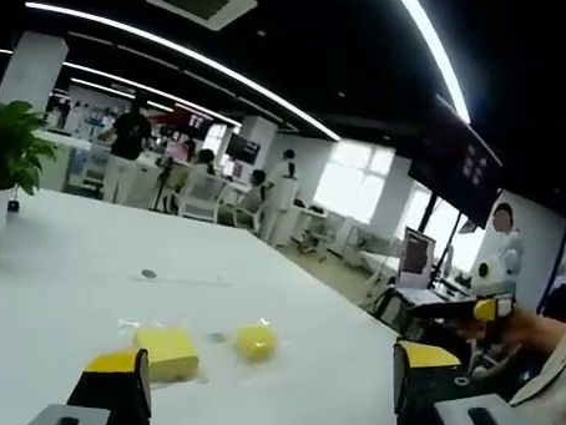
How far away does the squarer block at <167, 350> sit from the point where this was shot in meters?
Around 0.32m.
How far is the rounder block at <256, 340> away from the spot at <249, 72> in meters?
Just about 4.62m.
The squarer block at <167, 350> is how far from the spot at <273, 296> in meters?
Best guess: 0.47m.
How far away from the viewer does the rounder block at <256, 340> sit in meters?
Depth: 0.44m.
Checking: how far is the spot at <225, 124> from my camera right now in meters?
Depth: 6.22m.
